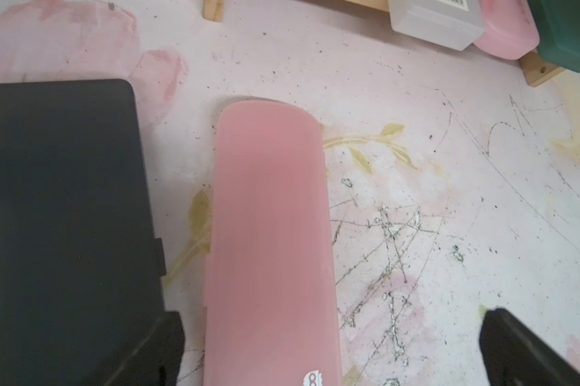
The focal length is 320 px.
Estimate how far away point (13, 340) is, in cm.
13.0
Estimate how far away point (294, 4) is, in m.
0.296
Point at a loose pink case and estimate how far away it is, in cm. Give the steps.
Pixel: (272, 241)
Edge pixels: (205, 269), (334, 269)
Apparent span = 334 - 205 = 129 px
Physical span ≈ 7.5 cm
Distance from the camera = focal length * physical span / apparent span = 320 * 7.5 / 129 = 18.6 cm
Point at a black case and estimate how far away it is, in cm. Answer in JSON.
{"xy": [56, 216], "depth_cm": 15.0}
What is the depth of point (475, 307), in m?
0.253
